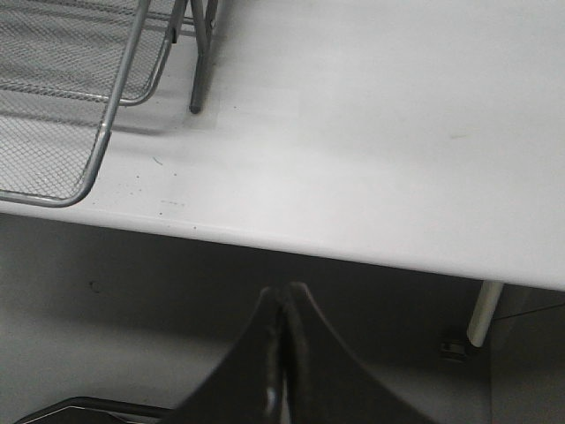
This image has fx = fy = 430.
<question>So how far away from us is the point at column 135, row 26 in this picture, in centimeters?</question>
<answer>It's 28.9 cm away.</answer>
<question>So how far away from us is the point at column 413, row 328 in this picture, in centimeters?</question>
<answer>It's 102.4 cm away.</answer>
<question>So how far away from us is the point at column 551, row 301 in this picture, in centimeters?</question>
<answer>It's 71.1 cm away.</answer>
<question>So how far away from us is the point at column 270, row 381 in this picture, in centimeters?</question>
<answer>It's 7.1 cm away.</answer>
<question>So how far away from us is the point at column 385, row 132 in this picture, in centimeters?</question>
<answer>It's 40.0 cm away.</answer>
